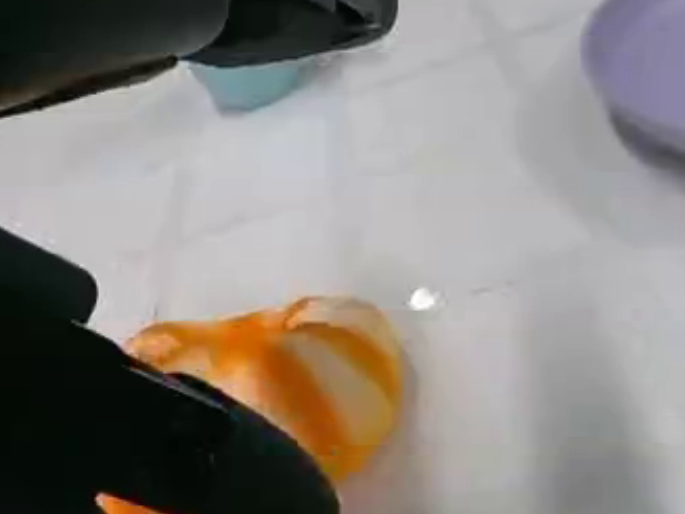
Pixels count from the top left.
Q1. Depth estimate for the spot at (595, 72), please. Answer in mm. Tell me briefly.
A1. Roughly 324 millimetres.

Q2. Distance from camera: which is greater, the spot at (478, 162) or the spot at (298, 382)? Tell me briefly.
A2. The spot at (478, 162) is the more distant one.

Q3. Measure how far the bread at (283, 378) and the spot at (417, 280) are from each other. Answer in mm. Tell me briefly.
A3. My estimate is 95 millimetres.

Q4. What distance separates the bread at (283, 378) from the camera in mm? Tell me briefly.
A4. It's 239 millimetres away.

